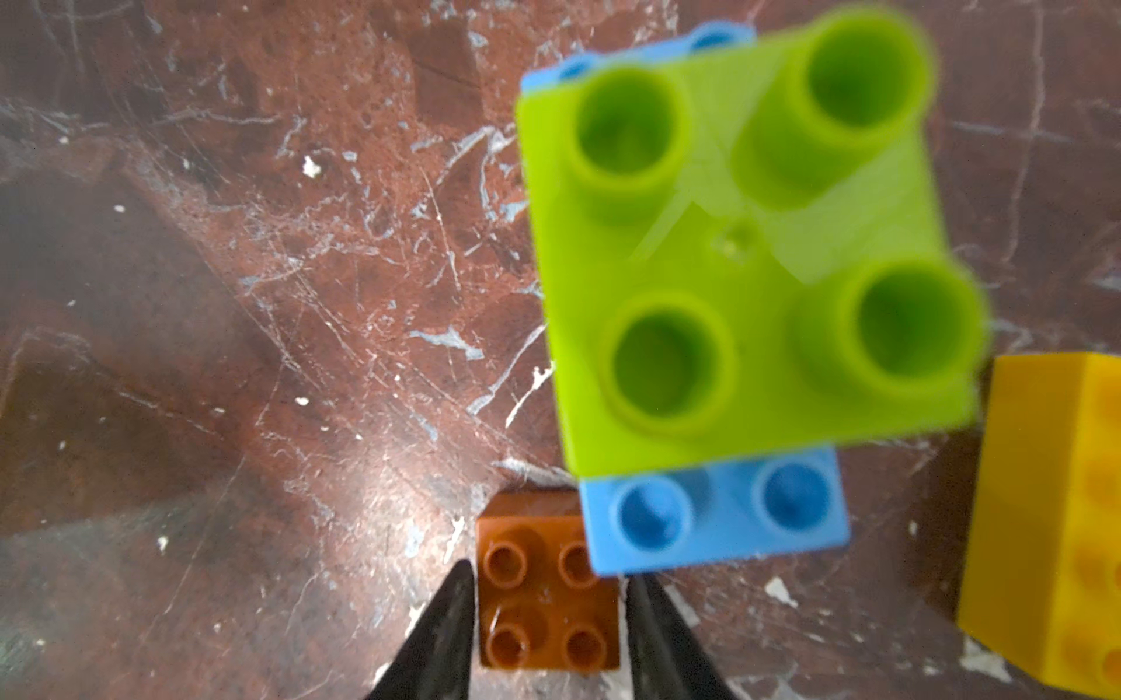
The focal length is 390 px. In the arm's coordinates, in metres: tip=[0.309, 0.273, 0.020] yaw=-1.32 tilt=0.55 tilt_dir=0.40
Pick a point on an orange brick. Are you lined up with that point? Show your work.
Orange brick: at (547, 606)
Spot straight below the gripper: (550, 577)
Gap right in the image ≈ 0.000 m
Gap up in the image ≈ -0.002 m
Image right, in the arm's axes = (cos(yaw), sin(yaw)) = (cos(-1.32), sin(-1.32)) = (0.248, -0.969)
Image up, in the arm's axes = (-sin(yaw), cos(yaw)) = (0.969, 0.248)
Move = gap right × image right + gap up × image up = 0.000 × (0.248, -0.969) + (-0.002) × (0.969, 0.248) = (-0.002, 0.000) m
New position = tip + move = (0.309, 0.273) + (-0.002, 0.000) = (0.307, 0.273) m
Length of the move = √((-0.002)² + 0.000²) = 0.002 m
Lined up (within 0.02 m)? 0.002 < 0.02, so yes
